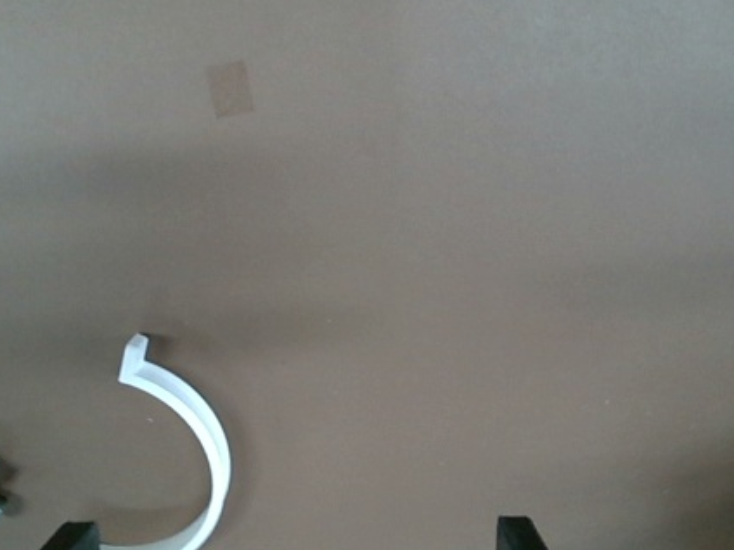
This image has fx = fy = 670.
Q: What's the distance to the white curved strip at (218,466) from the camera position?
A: 431 mm.
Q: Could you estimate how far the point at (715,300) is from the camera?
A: 427 mm.
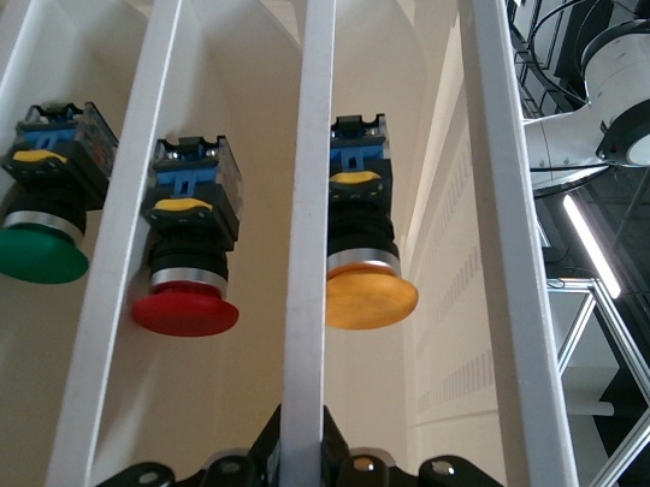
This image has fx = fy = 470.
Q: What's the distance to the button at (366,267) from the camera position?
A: 155 mm.
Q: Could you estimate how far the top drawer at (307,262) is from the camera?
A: 147 mm.
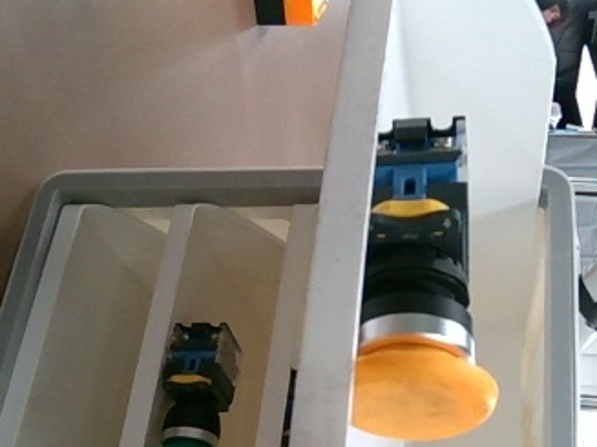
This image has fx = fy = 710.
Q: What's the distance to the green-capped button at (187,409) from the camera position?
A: 352 mm.
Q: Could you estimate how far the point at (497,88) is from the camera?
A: 306 mm.
